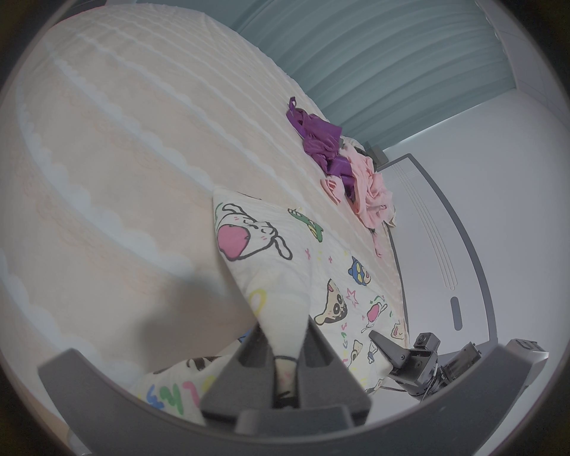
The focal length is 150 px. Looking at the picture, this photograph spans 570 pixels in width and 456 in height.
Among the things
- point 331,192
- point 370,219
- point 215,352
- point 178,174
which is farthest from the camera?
point 370,219

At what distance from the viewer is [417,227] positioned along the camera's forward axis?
2.443 feet

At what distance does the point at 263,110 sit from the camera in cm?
25.9

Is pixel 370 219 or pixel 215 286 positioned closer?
pixel 215 286

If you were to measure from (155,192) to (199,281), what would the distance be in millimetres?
73

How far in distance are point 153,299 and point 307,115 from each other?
1.690ft

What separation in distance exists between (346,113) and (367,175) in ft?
3.488

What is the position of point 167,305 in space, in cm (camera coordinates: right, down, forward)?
(-7.2, 4.8, 7.5)

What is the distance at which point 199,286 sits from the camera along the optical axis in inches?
3.73

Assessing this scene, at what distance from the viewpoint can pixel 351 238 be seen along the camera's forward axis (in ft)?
1.131

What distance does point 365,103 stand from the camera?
1008 mm

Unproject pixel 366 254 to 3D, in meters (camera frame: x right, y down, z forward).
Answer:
(0.227, 0.072, 0.394)

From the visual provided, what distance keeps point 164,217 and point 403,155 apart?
162.9 centimetres

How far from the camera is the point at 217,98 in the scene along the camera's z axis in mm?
173

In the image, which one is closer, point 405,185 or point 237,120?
point 237,120

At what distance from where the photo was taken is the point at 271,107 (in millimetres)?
295

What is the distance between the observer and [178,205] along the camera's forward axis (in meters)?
0.102

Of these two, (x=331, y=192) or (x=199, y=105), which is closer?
(x=199, y=105)

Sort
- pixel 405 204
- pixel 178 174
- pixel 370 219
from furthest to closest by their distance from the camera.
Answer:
pixel 405 204
pixel 370 219
pixel 178 174

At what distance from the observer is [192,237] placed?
0.342ft

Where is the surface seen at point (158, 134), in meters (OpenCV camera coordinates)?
(-0.113, -0.084, 0.100)

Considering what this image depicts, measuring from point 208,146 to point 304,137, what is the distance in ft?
0.913

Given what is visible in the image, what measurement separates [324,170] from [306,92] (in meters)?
1.201
